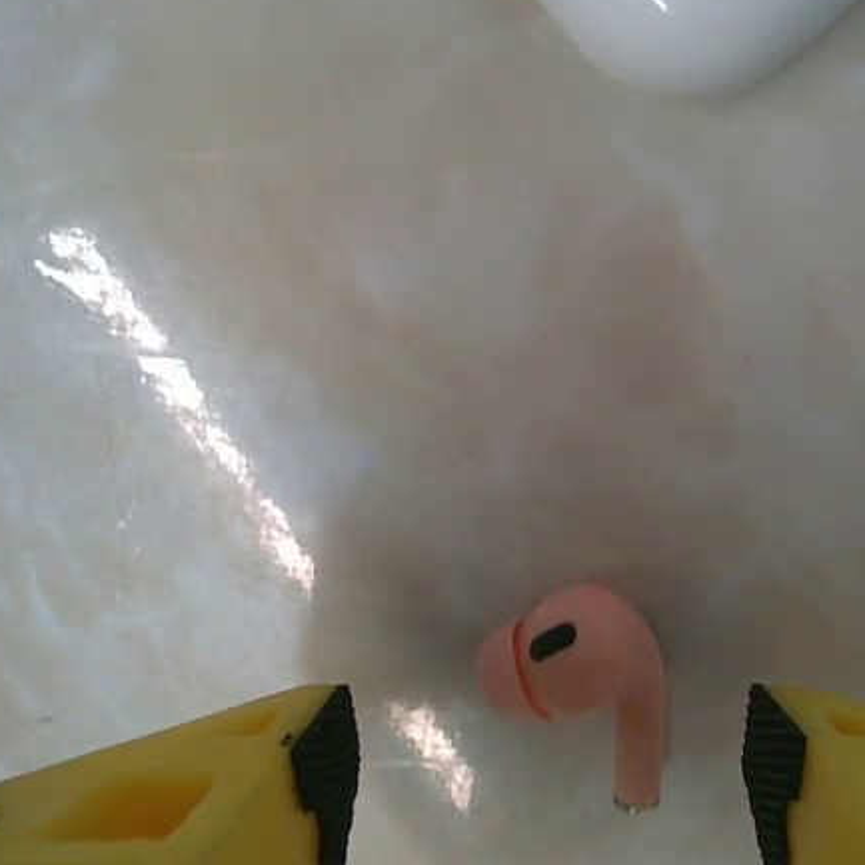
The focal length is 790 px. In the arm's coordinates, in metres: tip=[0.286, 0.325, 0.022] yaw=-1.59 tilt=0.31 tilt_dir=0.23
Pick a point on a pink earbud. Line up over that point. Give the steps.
Pink earbud: at (584, 654)
Where the gripper would land: (553, 721)
Error right in the picture ≈ 0.004 m
Error up in the picture ≈ 0.006 m
Picture right, in the arm's axes = (cos(yaw), sin(yaw)) = (cos(-1.59), sin(-1.59)) = (-0.019, -1.000)
Picture up, in the arm's axes = (-sin(yaw), cos(yaw)) = (1.000, -0.019)
Move = error right × picture right + error up × picture up = 0.004 × (-0.019, -1.000) + 0.006 × (1.000, -0.019) = (0.006, -0.004) m
Target = tip + move = (0.286, 0.325) + (0.006, -0.004) = (0.292, 0.321) m
Distance to move = √(0.006² + (-0.004)²) = 0.007 m
Lined up before the move (within 0.02 m)? 0.007 < 0.02, so yes
